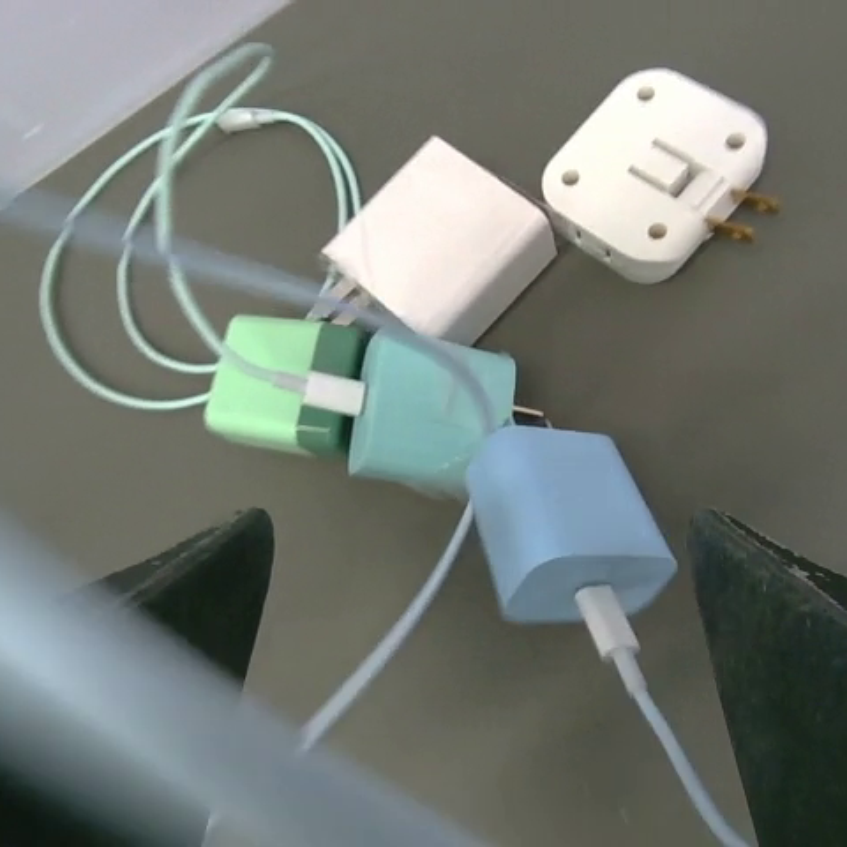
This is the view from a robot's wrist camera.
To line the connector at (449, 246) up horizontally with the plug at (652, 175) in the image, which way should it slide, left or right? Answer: right
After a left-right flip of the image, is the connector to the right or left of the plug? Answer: right
